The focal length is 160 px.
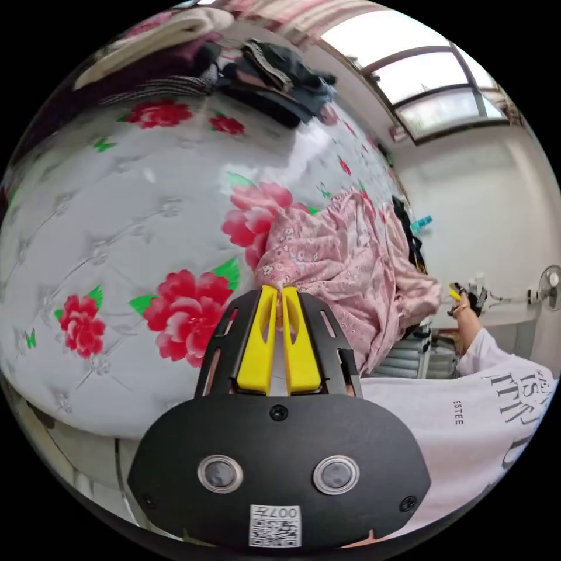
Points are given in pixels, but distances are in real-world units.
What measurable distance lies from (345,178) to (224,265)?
60.0 centimetres

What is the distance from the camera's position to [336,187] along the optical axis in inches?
18.90

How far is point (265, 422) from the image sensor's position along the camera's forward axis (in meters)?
0.043

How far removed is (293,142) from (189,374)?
618 millimetres

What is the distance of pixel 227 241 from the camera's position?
250 millimetres

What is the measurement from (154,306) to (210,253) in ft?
0.366

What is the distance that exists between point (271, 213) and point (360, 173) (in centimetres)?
70.8

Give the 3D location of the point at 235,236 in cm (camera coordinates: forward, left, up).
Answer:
(25.9, 7.7, 8.0)

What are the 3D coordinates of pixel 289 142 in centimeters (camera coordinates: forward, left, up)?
(37.8, -2.0, 42.3)

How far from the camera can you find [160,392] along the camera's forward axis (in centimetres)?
15.9

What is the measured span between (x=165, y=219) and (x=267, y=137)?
0.353 metres

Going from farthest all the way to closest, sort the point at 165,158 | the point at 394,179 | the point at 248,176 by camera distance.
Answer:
the point at 394,179 → the point at 248,176 → the point at 165,158

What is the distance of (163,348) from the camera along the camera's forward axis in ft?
0.584

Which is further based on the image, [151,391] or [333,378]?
[151,391]

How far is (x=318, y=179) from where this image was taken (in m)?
0.425

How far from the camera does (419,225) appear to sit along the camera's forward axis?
1.309 metres

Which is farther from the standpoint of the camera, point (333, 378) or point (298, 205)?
point (298, 205)

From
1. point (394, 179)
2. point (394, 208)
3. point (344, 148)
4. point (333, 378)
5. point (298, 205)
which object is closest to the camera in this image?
point (333, 378)

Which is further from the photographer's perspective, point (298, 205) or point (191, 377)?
point (298, 205)

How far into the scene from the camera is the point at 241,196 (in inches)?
10.65

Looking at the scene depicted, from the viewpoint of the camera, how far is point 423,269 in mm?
886

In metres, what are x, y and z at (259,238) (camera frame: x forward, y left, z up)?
(0.285, 0.041, 0.085)

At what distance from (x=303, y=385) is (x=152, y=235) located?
25.5 cm
